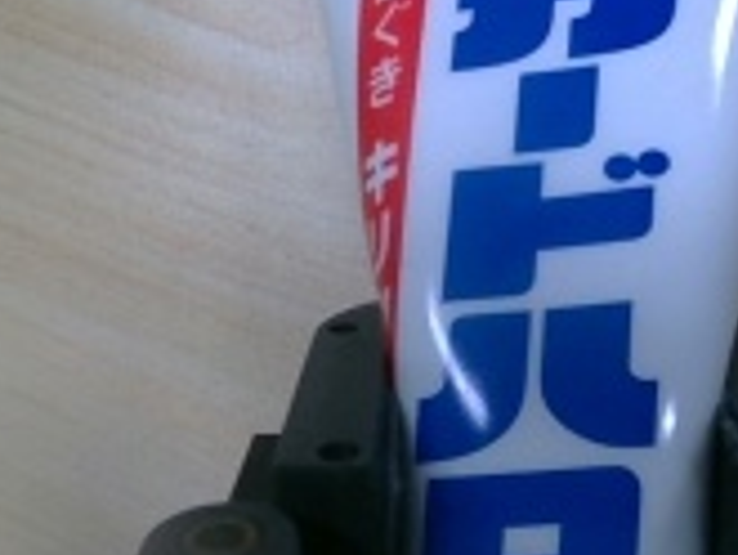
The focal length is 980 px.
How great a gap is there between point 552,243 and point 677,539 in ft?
0.089

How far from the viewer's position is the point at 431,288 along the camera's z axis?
0.274 feet

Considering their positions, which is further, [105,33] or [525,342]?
[105,33]

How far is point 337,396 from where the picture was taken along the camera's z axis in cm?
8.1

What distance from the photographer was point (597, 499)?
8.0 cm

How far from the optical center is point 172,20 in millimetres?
133

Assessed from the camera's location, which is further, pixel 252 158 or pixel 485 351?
pixel 252 158

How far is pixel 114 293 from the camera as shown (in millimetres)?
133

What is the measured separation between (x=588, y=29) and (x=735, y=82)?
13 millimetres

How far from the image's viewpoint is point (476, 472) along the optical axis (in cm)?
8.1

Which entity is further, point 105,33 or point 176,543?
point 105,33

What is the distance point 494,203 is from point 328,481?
0.027 metres

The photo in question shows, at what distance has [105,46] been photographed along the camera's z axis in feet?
0.444

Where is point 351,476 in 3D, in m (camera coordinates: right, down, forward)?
(-0.001, 0.015, 0.071)

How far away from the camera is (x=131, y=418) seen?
0.131m

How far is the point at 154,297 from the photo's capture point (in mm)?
131

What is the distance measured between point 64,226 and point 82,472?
3.3 centimetres

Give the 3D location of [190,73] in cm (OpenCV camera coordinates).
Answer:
(-2.3, -2.7, 13.2)

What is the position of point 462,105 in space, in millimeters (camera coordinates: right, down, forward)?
(8, -15, 83)
